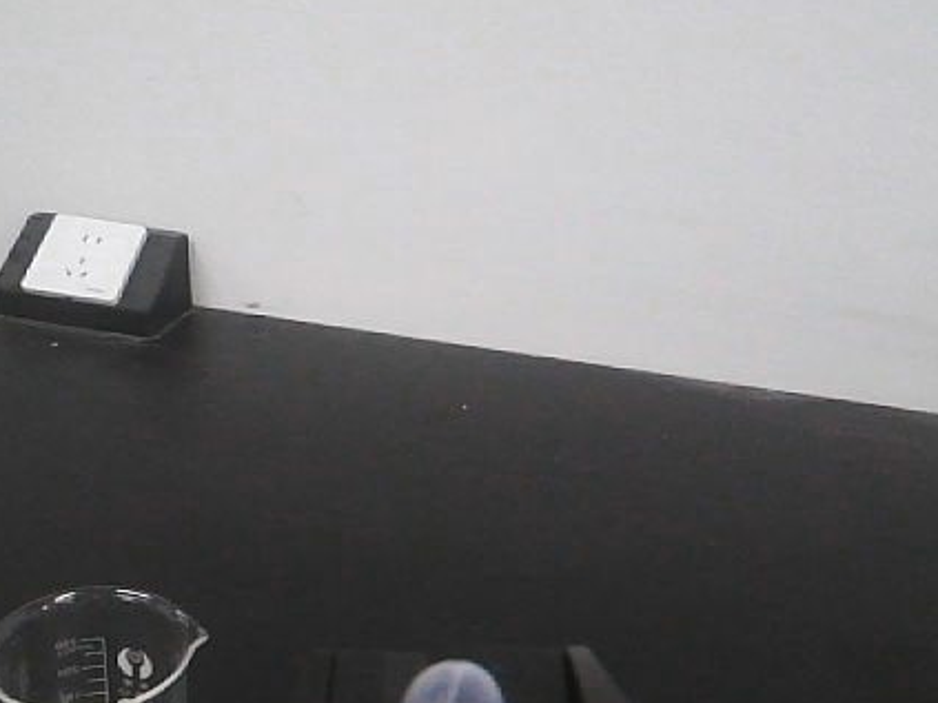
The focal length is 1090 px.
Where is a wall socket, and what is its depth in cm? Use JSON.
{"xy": [96, 269], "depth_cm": 93.9}
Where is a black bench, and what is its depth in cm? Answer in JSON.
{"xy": [735, 566], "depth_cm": 67.9}
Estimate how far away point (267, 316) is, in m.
0.989
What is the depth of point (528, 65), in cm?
84.9
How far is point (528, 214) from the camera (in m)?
0.902
